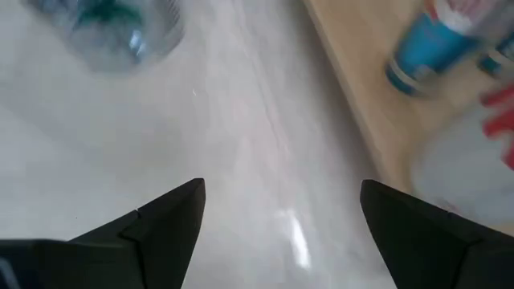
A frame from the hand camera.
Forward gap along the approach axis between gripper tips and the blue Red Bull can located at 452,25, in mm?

74 millimetres

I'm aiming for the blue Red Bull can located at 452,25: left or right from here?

Right

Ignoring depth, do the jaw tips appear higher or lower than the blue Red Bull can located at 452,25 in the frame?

Lower

